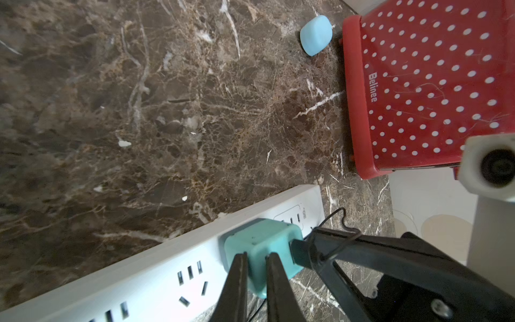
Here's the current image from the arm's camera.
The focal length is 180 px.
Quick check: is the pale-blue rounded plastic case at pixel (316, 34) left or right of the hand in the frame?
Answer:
right
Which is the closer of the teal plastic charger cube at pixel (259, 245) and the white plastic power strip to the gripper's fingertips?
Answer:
the teal plastic charger cube
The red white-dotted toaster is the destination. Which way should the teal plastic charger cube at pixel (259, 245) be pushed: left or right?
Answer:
right
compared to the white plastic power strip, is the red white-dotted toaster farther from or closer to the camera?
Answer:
farther
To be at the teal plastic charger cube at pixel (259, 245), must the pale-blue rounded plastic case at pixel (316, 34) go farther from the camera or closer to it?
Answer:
closer
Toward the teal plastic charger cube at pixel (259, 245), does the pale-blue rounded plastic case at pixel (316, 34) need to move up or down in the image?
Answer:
down
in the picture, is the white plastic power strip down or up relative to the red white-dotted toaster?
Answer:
down
